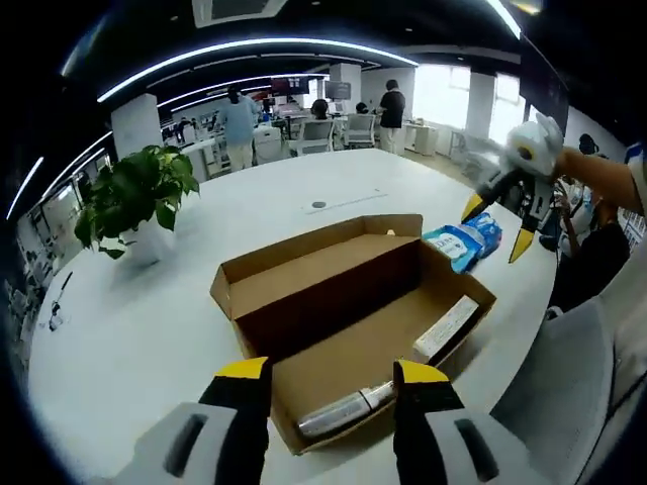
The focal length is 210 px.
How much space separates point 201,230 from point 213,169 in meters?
2.91

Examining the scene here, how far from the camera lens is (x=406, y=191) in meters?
0.67

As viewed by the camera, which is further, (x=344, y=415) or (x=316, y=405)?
(x=316, y=405)

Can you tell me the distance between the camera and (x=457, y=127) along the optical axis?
3366mm

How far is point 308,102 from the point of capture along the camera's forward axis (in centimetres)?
437.3

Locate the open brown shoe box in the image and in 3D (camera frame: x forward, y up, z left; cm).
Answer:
[303, 278], at (27.6, -2.0, 3.9)

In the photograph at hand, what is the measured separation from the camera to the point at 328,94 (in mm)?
2670

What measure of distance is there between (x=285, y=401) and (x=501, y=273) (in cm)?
49.2

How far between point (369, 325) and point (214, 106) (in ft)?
22.81

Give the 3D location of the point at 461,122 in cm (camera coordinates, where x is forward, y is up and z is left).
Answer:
(322.0, 302.4, -275.5)

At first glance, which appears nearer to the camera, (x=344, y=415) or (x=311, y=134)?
(x=344, y=415)

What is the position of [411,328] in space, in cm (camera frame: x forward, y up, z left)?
(29.3, -9.8, -11.7)

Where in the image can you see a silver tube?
[342,409]

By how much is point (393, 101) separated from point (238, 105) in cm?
232.4

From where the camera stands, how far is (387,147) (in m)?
3.19

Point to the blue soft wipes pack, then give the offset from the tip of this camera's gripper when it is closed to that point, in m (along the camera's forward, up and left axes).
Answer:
[465,241], offset (0.276, 0.097, -0.291)

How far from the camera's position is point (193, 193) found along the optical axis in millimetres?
736

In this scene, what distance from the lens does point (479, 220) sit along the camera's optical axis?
0.43 meters

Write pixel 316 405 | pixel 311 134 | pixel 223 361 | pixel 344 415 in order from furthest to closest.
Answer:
pixel 311 134 → pixel 223 361 → pixel 316 405 → pixel 344 415

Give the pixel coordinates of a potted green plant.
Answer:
[136, 192]

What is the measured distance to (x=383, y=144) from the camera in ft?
10.43

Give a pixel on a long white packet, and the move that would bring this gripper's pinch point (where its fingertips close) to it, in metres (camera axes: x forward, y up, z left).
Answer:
(447,327), offset (0.097, -0.027, -0.139)
